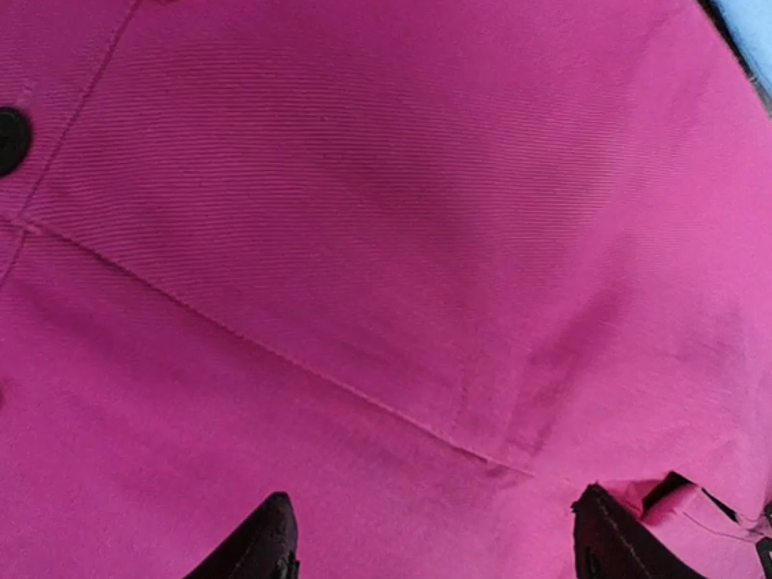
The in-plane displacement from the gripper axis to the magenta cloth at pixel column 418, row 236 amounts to 0.5 cm to the left and 3.6 cm up.
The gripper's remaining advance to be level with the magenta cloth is 7.6 cm.
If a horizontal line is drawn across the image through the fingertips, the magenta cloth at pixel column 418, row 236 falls above it.
